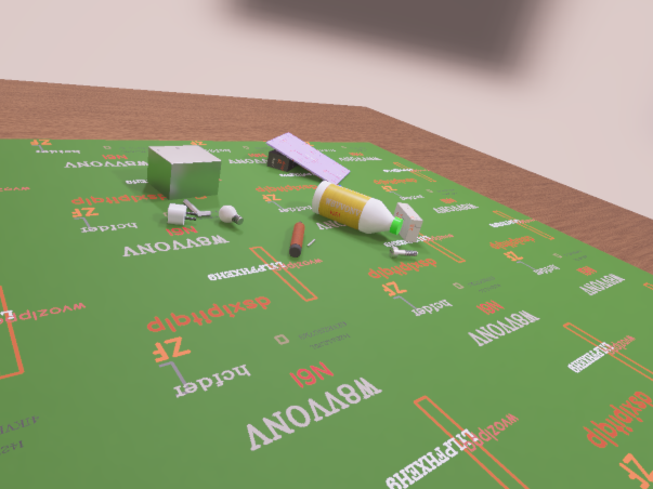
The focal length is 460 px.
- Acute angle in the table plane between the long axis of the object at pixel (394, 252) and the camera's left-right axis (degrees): 17
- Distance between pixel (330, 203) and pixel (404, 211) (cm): 14.2
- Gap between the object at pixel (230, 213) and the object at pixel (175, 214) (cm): 3.6
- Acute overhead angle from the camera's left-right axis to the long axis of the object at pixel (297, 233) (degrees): 89
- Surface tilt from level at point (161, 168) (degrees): 90
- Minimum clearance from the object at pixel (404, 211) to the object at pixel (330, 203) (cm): 1.5
